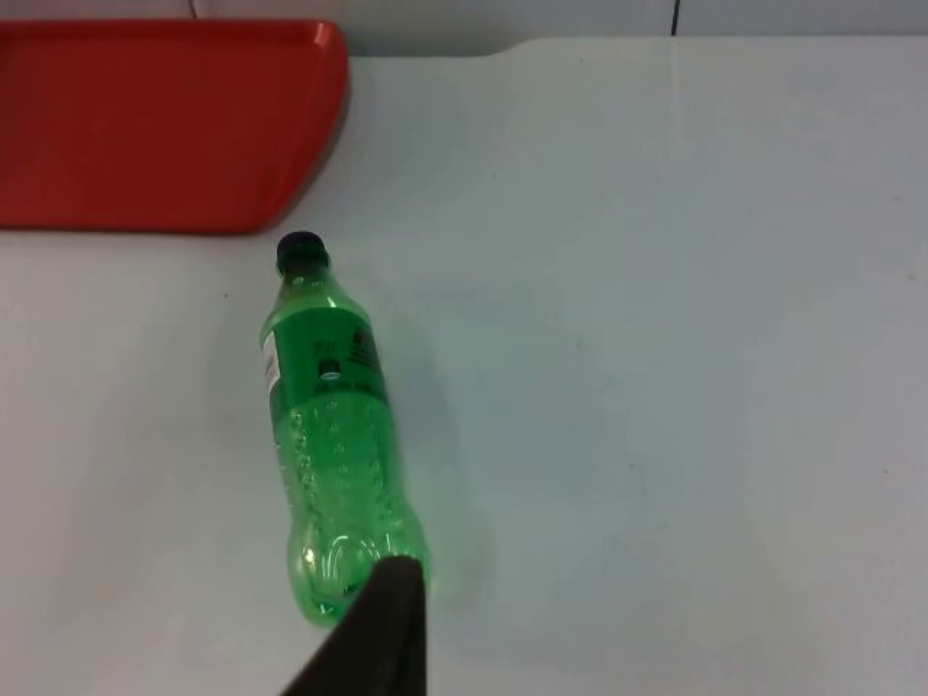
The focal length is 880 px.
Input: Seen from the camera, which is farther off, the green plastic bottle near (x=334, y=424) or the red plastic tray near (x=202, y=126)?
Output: The red plastic tray is further away.
